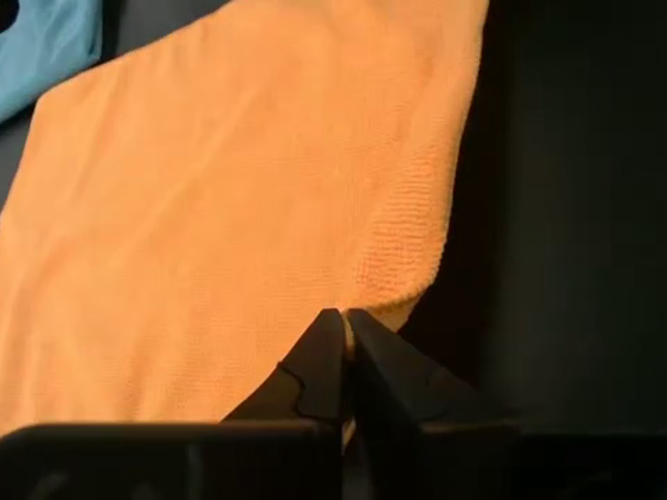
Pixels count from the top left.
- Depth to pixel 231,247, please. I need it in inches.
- Approx. 8.1 inches
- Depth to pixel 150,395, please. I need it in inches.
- Approx. 7.6 inches
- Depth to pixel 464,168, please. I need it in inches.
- Approx. 7.4 inches
